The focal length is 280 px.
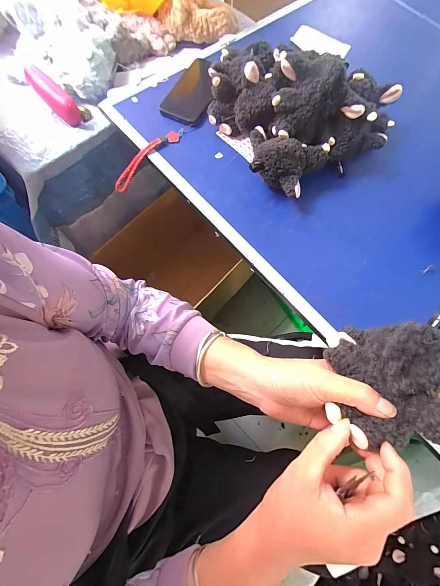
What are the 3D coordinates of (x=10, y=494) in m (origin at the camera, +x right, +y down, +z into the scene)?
(-0.148, 0.143, 0.199)

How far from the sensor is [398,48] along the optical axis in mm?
645

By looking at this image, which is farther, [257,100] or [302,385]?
[257,100]

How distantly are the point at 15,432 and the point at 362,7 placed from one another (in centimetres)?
100.2

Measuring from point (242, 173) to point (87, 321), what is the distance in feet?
1.163

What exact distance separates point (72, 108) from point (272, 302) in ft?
2.449

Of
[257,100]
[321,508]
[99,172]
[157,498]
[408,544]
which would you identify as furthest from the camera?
[408,544]

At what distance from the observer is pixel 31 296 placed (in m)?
0.237

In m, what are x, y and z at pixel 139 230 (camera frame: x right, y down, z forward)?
(-0.257, -0.201, 0.902)

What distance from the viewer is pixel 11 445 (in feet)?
0.675

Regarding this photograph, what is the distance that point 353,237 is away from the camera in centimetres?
45.7

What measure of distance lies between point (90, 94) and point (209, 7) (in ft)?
1.009

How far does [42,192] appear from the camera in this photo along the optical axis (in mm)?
544

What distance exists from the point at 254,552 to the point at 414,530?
719 millimetres

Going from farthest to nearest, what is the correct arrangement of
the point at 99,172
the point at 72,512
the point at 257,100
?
the point at 99,172
the point at 257,100
the point at 72,512

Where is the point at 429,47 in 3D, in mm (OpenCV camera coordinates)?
(492, -578, 662)

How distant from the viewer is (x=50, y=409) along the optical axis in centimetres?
23.3

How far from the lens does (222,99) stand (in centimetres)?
48.1

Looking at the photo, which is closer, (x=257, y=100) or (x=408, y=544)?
(x=257, y=100)

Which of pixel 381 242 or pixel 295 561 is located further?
pixel 381 242

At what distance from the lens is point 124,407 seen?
36.0 cm

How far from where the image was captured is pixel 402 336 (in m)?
0.244

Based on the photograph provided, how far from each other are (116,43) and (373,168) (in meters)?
0.543
